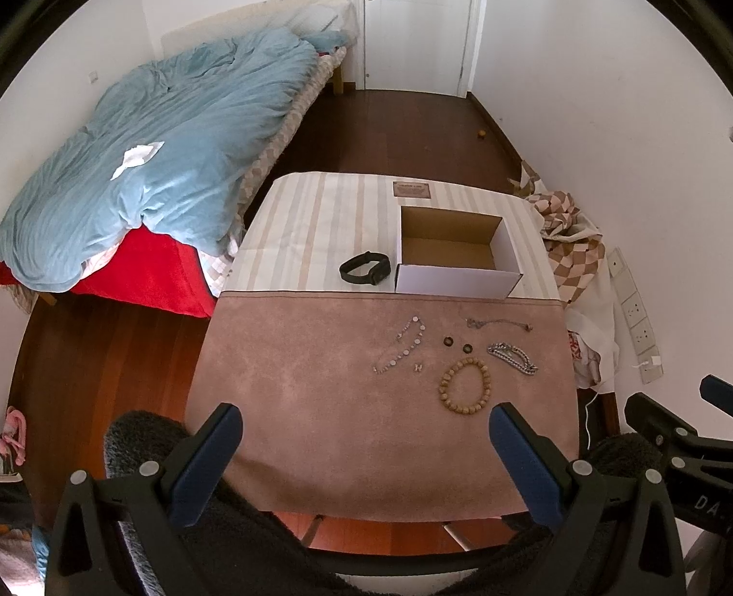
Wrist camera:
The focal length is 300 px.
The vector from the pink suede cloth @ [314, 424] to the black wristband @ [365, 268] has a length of 24.5 centimetres.
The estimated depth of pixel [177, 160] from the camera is 42.8 centimetres.
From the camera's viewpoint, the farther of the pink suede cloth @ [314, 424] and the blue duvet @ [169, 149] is the blue duvet.
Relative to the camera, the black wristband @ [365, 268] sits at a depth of 46.4 centimetres.
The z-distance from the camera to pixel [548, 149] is 107.8 centimetres.
